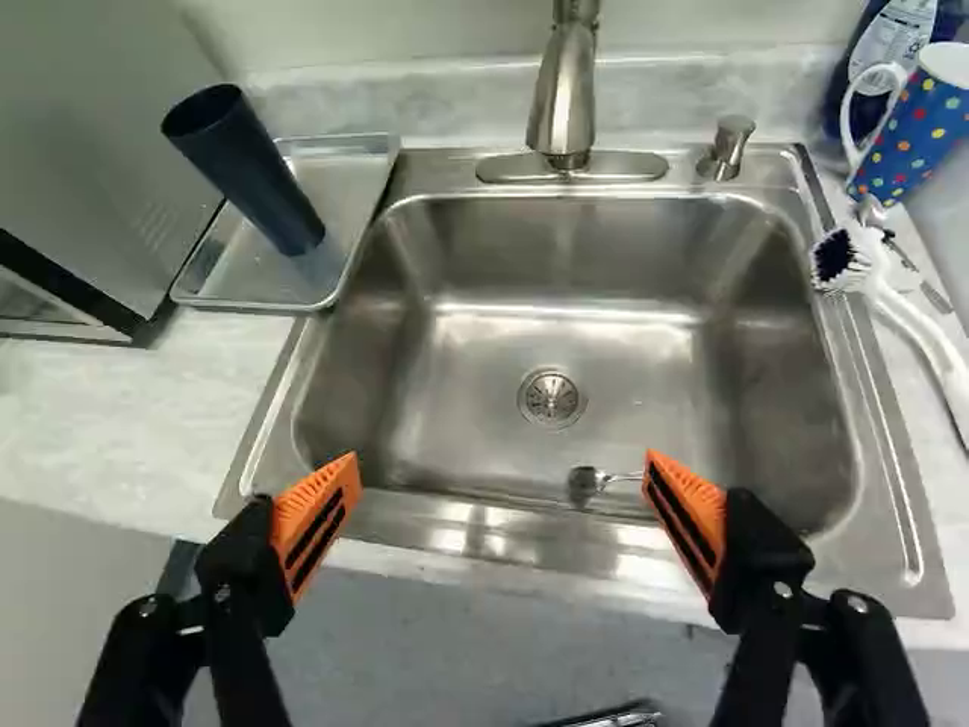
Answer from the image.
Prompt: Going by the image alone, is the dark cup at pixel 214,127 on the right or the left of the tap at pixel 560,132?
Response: left

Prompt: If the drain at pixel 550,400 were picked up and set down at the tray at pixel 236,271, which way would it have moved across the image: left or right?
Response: left

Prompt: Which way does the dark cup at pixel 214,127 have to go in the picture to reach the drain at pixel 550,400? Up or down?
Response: down

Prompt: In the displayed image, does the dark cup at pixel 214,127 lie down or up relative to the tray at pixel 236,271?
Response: up

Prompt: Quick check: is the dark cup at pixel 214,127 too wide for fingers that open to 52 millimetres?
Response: yep

